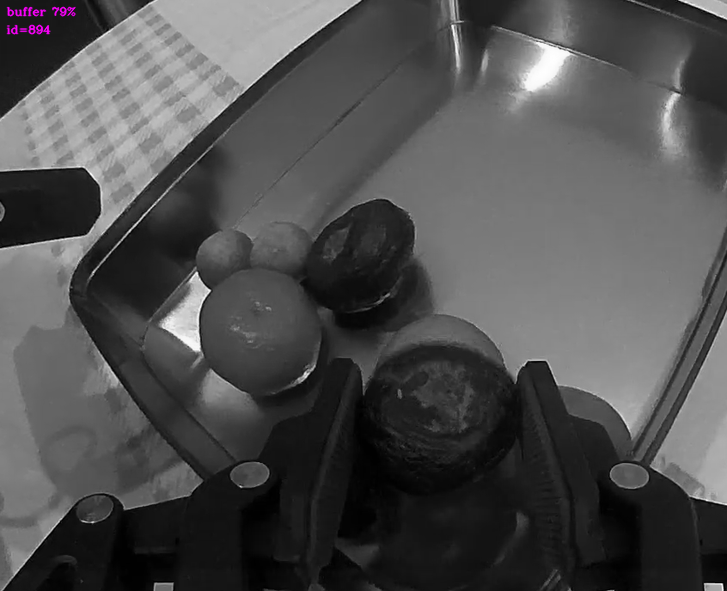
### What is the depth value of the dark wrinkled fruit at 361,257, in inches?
6.5 in

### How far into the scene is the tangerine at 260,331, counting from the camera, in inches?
6.3 in

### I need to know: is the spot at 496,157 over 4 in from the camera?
yes

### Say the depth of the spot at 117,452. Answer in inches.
7.4 in

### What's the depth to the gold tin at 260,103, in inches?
7.8 in

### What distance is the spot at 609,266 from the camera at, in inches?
6.8 in

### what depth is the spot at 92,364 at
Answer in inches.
8.3 in

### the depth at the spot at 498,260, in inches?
7.3 in

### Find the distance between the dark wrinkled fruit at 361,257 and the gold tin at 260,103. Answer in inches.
3.2 in

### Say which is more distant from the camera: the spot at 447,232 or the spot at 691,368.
the spot at 447,232

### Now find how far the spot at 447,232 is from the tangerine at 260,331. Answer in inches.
3.2 in

